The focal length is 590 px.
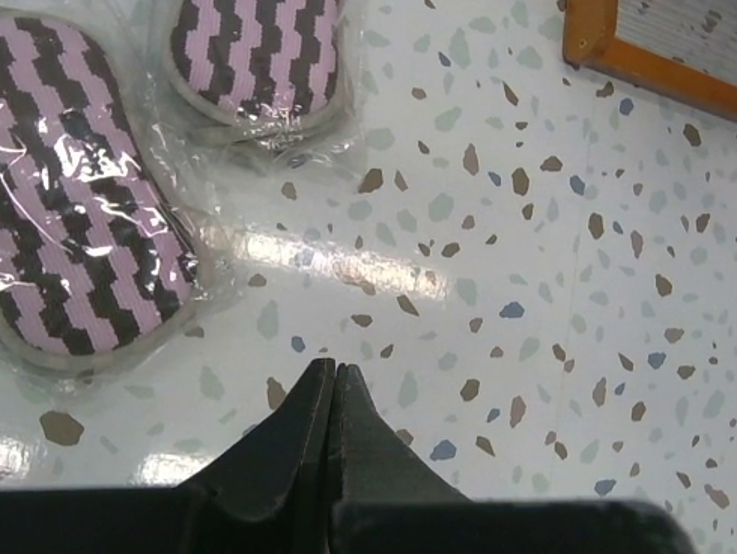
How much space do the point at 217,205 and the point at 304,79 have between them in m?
0.082

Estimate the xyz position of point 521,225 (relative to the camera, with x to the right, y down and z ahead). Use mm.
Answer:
(104, -35, 399)

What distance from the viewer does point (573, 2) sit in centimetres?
41.8

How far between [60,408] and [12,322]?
0.226 feet

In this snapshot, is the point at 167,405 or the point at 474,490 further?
the point at 474,490

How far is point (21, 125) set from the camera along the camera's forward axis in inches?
9.46

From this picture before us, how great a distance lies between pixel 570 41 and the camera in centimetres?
41.5

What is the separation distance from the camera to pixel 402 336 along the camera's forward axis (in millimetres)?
360

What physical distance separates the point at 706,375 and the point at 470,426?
0.217 metres

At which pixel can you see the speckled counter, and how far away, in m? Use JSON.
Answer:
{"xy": [552, 291], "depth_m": 0.405}

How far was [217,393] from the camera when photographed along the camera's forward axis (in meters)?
0.317

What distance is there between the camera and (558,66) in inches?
16.54

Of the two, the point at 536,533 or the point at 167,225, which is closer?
the point at 536,533

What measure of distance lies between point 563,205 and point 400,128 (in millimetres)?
132

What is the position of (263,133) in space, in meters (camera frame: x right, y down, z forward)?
(-0.050, -0.069, 0.282)

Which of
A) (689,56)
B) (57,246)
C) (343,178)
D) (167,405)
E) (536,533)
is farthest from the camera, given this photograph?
(689,56)

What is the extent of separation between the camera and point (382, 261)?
1.176 ft

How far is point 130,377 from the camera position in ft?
0.987
